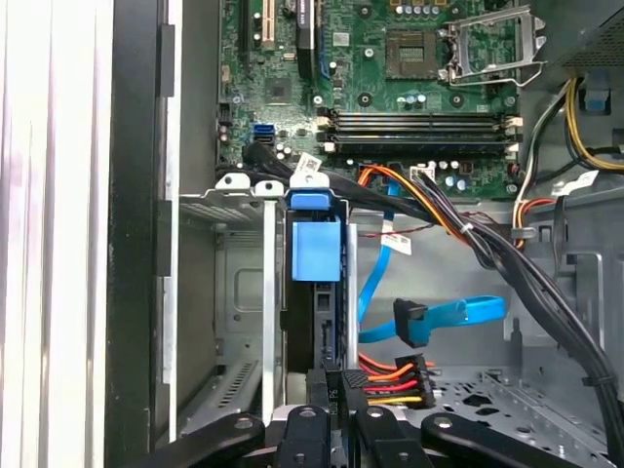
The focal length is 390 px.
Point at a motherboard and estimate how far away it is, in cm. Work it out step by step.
Position in the image: (341, 82)
Endpoints: (220, 99), (516, 99)
Span in the image = 516 − 220 = 296 px
Physical span ≈ 24.1 cm
Distance = focal length × physical span ÷ span in the image = 390 × 24.1 ÷ 296 = 31.8 cm
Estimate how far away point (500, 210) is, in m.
0.318
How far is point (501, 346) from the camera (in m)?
0.323
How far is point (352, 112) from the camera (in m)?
0.315
